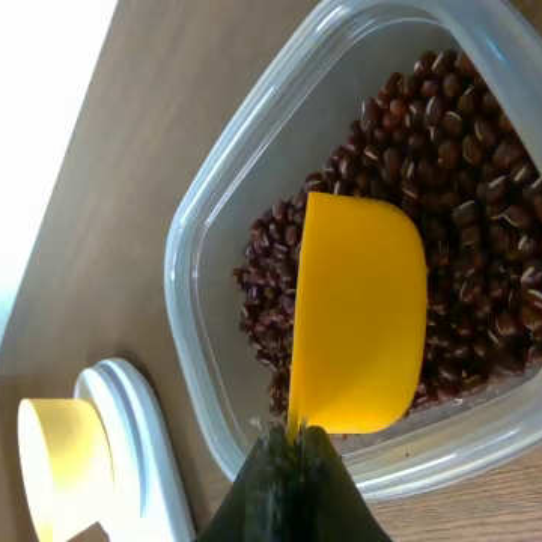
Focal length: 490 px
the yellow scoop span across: 3.3 cm
